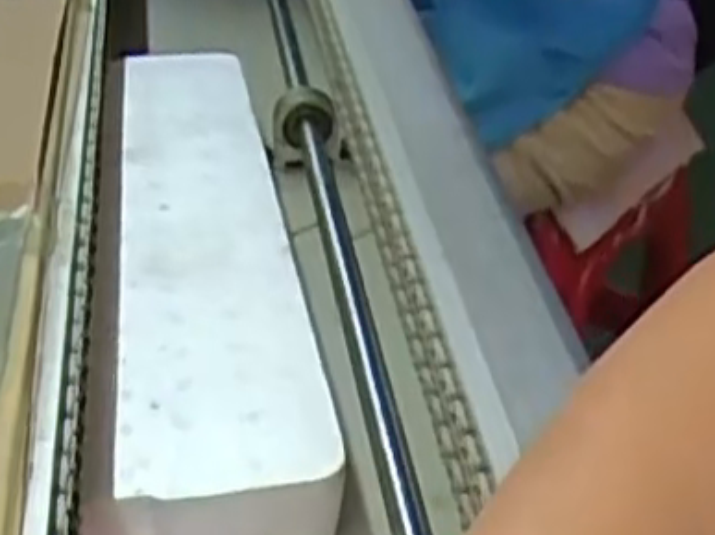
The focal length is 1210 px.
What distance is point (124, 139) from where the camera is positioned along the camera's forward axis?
0.727m

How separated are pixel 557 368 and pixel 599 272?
32.31 inches

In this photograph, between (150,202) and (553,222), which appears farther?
(553,222)

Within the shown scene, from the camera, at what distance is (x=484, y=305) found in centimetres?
46.6

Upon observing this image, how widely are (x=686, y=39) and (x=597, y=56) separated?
0.321 feet

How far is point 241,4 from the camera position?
4.398 feet

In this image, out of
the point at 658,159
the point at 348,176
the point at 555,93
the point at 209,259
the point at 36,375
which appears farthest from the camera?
the point at 658,159

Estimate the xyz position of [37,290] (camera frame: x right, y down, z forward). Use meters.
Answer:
(-0.124, 0.009, 0.470)

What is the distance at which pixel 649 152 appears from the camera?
111.0 cm

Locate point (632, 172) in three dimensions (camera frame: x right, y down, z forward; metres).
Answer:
(0.255, -0.088, 1.120)

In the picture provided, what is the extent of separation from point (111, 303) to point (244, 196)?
0.409 feet

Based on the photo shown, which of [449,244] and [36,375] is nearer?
[36,375]

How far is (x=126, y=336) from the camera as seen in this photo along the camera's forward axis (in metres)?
0.542

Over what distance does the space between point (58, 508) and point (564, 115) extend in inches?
28.37

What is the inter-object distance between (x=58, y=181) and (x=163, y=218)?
0.094m

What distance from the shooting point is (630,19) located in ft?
3.299

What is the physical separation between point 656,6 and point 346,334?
50.7 cm

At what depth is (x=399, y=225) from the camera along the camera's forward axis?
535 millimetres

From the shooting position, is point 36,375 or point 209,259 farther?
point 209,259

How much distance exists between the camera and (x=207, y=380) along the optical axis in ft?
1.693

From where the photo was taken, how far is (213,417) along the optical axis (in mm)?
493

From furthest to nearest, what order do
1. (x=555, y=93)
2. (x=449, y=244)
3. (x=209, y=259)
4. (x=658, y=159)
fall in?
(x=658, y=159), (x=555, y=93), (x=209, y=259), (x=449, y=244)

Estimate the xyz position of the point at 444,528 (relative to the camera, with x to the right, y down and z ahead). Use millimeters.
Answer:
(38, 115, 526)
